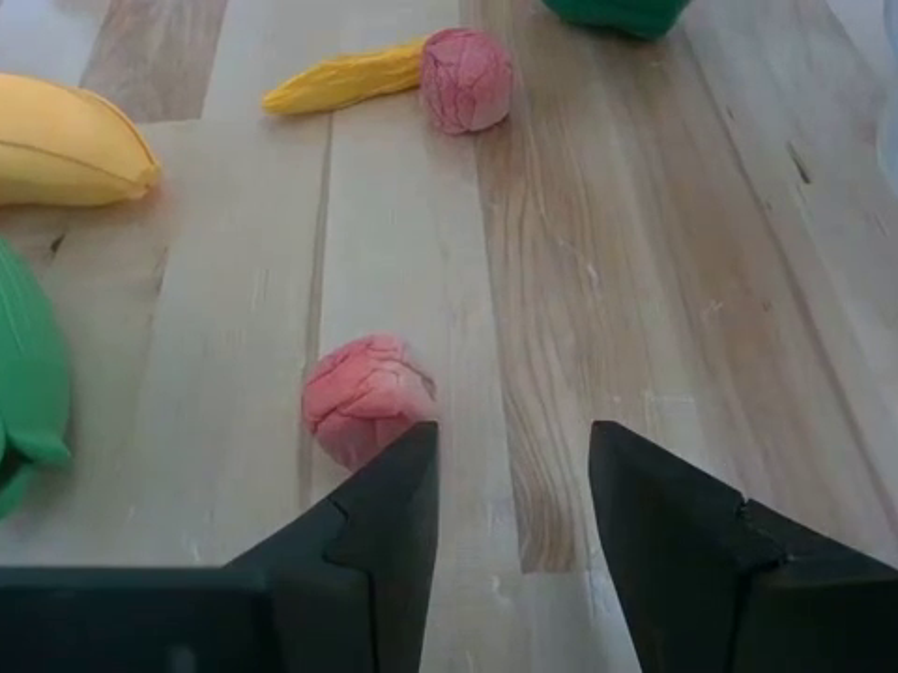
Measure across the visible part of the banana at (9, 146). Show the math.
Actual span ≈ 3.4 cm
Endpoints: (9, 75), (9, 204)
Span in pixels = 204 - 75 = 129 px
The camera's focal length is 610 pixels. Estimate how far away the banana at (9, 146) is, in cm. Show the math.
Depth = focal length × actual span / span in pixels = 610 × 3.4 / 129 = 16.1 cm
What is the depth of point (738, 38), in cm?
20.9
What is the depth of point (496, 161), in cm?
18.2
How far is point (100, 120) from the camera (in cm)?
16.4
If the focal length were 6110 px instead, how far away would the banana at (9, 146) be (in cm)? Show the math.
Depth = focal length × actual span / span in pixels = 6110 × 3.4 / 129 = 161.0 cm
